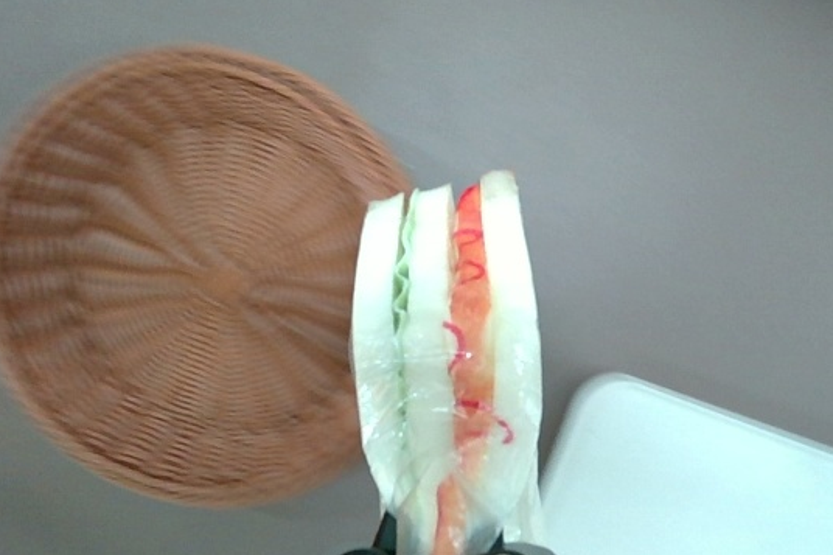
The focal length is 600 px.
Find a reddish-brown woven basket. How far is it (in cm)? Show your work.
Location: (165, 275)
Edges: (143, 493), (225, 51)
Size in the image = √((225 − 143)² + (493 − 51)²) = 450 px
Physical size ≈ 29.2 cm
Depth = focal length × physical size / size in the image = 600 × 29.2 / 450 = 38.9 cm
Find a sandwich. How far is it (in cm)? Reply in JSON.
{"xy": [449, 361], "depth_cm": 14.1}
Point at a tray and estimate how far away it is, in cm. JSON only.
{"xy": [773, 524], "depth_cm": 46.8}
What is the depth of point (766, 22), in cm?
41.9
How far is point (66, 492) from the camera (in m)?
0.451
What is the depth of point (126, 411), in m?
0.425
